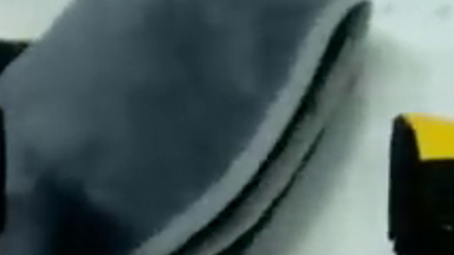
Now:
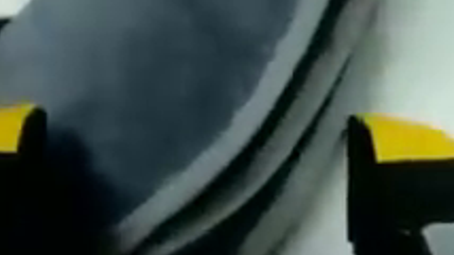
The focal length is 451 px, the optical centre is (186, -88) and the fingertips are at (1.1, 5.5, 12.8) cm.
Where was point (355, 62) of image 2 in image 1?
[333, 124]
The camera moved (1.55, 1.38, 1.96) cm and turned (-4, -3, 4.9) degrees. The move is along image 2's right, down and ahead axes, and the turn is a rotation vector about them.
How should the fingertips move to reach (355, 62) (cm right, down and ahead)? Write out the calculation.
In image 1: (333, 124)
Lens distortion: too large to triangulate
Depth by eye ≈ 14.6 cm
Right of the camera ≈ 6.0 cm
Down from the camera ≈ 5.3 cm
Offset = (right, down, depth) - fingertips = (6.0, 5.3, 14.6) - (1.1, 5.5, 12.8) = (4.9, -0.2, 1.8) cm
Is that point where the fingertips would close? no
